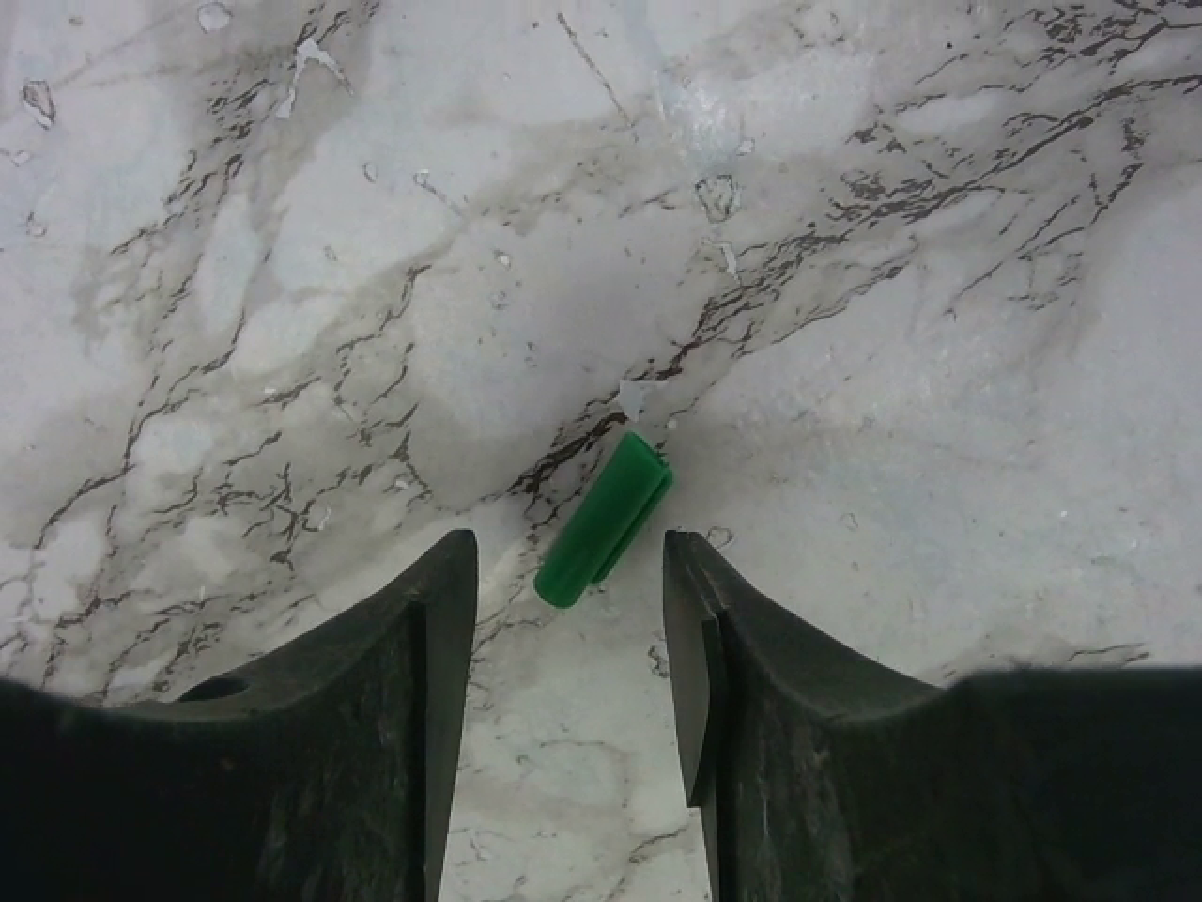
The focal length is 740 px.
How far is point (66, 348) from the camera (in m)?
0.162
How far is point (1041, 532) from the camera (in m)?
0.160
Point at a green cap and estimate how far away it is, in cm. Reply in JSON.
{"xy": [631, 483], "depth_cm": 15.4}
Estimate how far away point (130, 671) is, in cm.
18.9
